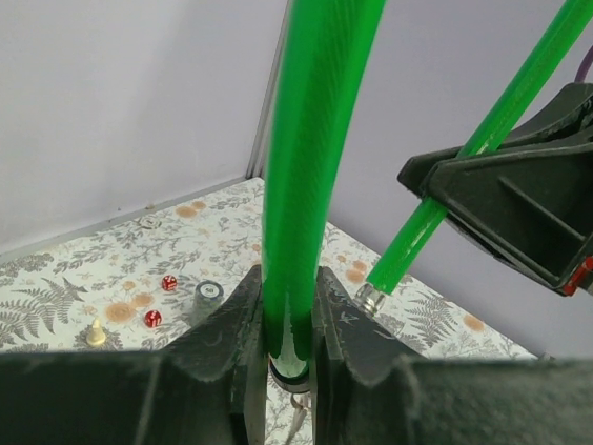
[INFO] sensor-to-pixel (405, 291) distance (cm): 87.6
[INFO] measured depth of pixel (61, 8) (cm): 58.2
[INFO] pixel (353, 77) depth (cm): 6.6
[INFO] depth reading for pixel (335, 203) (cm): 101.7
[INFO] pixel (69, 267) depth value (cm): 70.0
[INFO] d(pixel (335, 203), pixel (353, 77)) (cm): 95.5
